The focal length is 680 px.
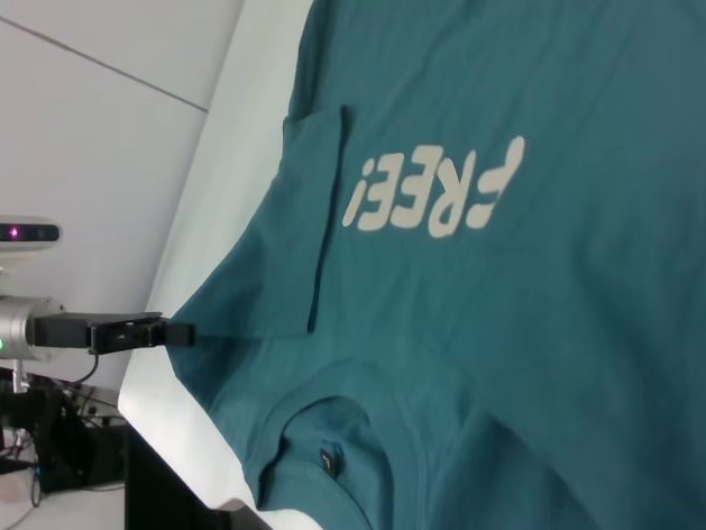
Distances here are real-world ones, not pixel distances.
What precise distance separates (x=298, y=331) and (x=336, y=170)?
125mm

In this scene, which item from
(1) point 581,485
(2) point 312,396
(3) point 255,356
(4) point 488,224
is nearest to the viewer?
(1) point 581,485

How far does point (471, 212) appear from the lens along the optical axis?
1.196 ft

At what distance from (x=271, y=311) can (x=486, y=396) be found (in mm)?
266

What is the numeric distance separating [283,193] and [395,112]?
14.3cm

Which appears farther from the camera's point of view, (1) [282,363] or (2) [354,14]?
(2) [354,14]

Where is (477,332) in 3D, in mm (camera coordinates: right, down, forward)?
(60, 33, 328)

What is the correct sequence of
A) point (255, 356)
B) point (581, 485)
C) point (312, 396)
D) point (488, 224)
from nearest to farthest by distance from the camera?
1. point (581, 485)
2. point (488, 224)
3. point (312, 396)
4. point (255, 356)

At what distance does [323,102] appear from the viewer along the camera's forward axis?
1.899ft

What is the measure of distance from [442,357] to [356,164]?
198mm

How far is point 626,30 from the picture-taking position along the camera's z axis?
308 millimetres

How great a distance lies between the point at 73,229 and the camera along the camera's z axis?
2.844 feet

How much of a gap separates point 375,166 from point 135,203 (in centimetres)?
52.5

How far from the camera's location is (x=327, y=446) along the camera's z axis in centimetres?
41.5

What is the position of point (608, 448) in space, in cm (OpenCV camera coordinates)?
(9.2, 6.6, 24.6)

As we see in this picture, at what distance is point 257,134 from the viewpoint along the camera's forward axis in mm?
725

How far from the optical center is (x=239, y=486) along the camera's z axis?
0.521m

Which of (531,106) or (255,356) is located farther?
(255,356)

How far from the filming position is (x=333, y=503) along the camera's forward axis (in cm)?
39.6

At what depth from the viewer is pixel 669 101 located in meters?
0.274

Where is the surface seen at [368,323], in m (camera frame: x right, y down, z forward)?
(0.010, 0.037, 0.421)

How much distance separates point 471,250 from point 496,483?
0.119 meters

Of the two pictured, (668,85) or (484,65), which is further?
(484,65)
